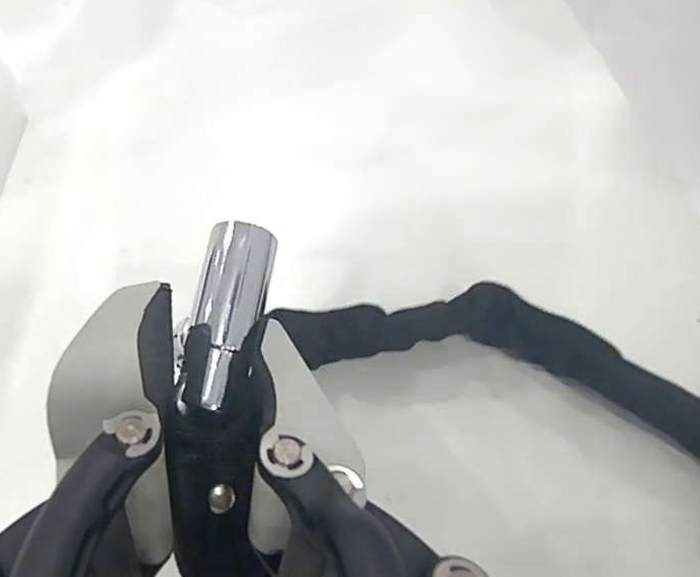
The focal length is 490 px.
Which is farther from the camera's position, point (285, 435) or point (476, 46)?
point (476, 46)

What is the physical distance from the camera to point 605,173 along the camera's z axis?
284 mm

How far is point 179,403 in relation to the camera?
103 mm

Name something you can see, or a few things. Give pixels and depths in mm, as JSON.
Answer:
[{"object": "lock", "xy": [215, 385], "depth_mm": 105}]

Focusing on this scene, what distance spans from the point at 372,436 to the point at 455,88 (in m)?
0.213

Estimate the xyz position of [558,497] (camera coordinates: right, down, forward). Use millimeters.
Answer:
(73, 74, 188)

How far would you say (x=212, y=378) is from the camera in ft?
0.349

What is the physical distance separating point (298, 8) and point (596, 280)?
0.249 m

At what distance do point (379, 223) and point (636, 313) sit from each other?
11.3 cm

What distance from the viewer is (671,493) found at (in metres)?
0.197

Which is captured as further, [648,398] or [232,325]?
[648,398]

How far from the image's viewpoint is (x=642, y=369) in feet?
0.702

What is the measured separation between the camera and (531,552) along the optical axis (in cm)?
17.6

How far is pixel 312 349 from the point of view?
196 mm

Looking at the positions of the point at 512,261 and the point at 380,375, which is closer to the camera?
the point at 380,375

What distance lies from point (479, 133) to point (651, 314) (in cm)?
12.0

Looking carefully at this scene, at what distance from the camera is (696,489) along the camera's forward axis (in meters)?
0.199

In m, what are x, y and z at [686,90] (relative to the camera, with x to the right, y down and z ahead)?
(0.821, -0.488, 1.442)
